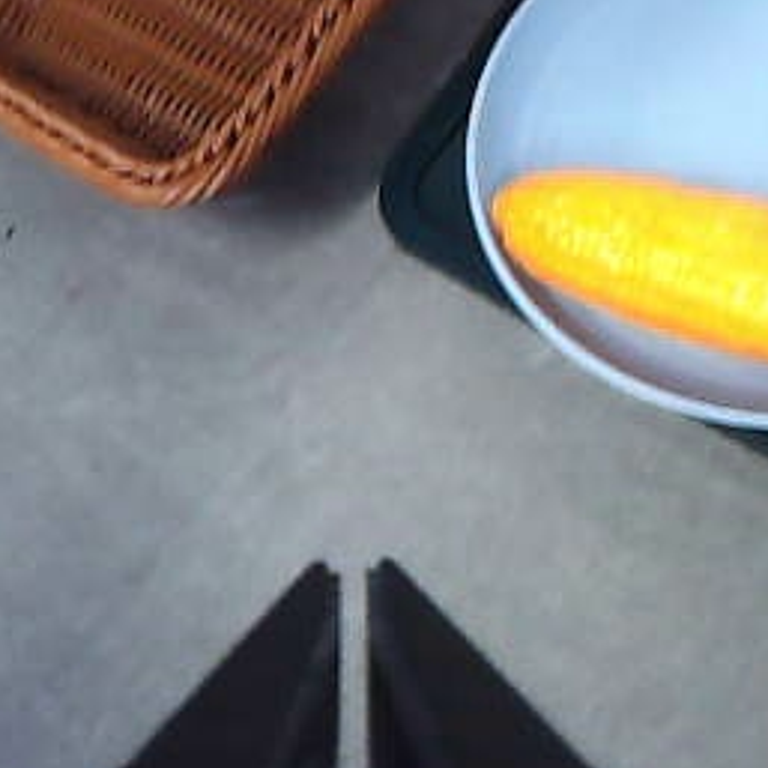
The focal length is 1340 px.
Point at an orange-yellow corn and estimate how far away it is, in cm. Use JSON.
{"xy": [757, 279], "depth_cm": 37.8}
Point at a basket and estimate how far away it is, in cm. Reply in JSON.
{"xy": [147, 25], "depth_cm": 53.6}
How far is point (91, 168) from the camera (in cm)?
44.5
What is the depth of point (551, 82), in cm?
46.3
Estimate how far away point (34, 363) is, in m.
0.491
